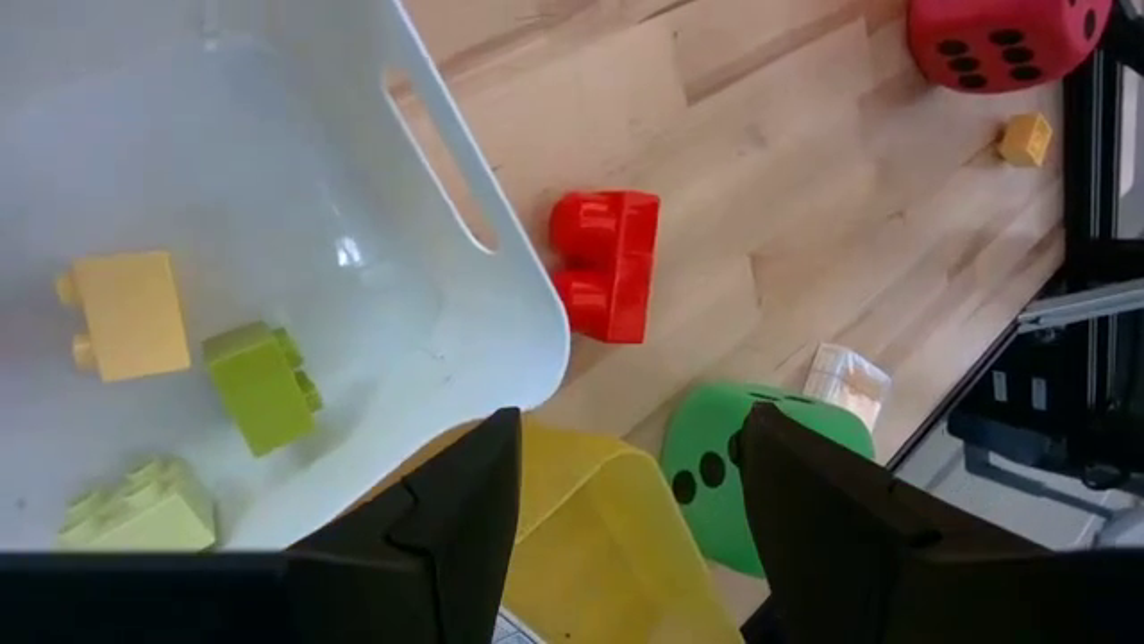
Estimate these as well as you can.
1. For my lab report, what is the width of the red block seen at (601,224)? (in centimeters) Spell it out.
four centimetres
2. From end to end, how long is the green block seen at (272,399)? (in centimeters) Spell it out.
four centimetres
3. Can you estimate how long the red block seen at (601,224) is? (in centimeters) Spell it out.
six centimetres
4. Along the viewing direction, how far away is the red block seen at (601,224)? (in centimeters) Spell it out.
twenty-four centimetres
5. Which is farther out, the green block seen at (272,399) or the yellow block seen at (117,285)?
the green block
